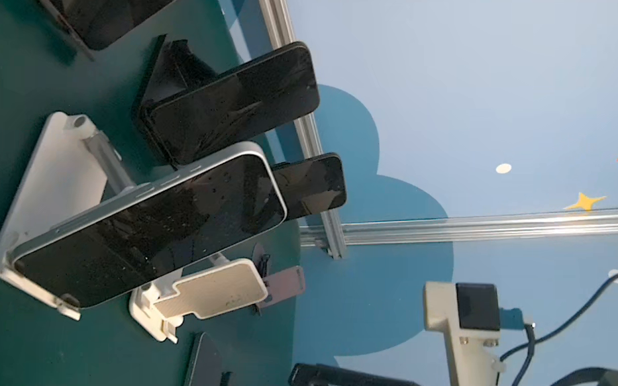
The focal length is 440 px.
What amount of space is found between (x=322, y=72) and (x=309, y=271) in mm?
443

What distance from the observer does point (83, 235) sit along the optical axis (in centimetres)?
21.7

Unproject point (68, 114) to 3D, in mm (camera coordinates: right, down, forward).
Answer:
(-166, -50, 281)

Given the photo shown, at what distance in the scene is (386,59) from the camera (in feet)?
2.233

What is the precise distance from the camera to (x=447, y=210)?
0.968 m

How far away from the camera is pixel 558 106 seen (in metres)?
0.749

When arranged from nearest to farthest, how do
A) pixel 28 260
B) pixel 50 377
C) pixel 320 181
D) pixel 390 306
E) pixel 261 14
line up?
1. pixel 28 260
2. pixel 50 377
3. pixel 320 181
4. pixel 261 14
5. pixel 390 306

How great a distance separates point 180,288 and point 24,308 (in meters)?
0.122

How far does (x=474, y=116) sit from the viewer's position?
76.7cm

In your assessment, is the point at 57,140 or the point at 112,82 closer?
the point at 57,140

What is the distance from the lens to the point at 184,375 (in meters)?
0.425

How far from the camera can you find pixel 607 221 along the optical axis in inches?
37.18

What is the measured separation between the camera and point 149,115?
0.354 meters

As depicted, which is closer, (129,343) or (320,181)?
(129,343)

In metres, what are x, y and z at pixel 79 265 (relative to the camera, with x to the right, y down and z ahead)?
(-0.129, 0.039, 0.232)

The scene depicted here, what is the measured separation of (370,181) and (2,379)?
74.7 cm

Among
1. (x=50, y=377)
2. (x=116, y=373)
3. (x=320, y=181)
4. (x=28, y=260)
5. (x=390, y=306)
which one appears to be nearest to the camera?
(x=28, y=260)

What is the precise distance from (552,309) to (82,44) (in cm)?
88.3

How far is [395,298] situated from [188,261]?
0.728m

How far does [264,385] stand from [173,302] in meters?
0.348

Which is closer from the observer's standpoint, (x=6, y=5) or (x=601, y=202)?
(x=6, y=5)

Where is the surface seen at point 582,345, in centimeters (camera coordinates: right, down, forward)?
(44.4, 23.5, 85.0)

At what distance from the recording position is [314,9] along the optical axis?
0.613 m
